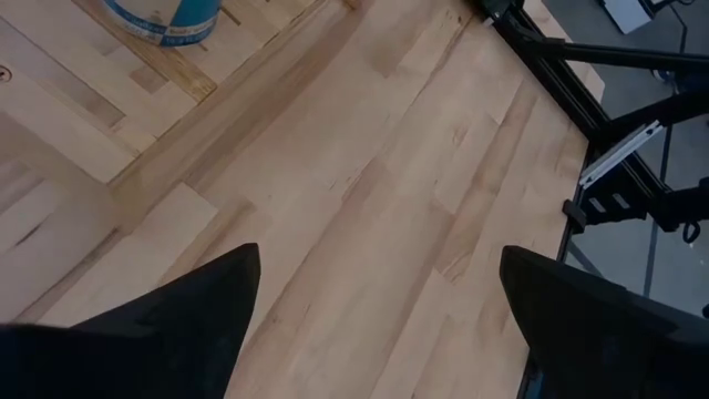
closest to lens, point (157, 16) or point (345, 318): point (157, 16)
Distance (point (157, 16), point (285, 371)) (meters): 0.296
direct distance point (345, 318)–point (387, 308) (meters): 0.053
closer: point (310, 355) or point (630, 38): point (310, 355)
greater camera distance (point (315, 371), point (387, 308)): point (387, 308)
